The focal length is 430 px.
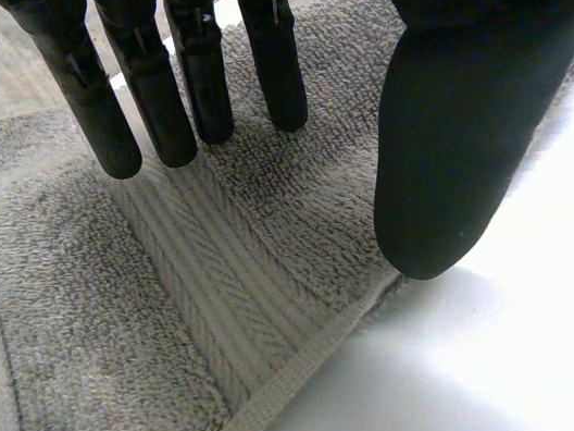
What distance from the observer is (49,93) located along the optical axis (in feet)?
1.838

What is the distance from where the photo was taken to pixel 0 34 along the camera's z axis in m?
0.510

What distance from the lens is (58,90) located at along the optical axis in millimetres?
568

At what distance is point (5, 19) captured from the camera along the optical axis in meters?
0.513

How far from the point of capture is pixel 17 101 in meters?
0.535
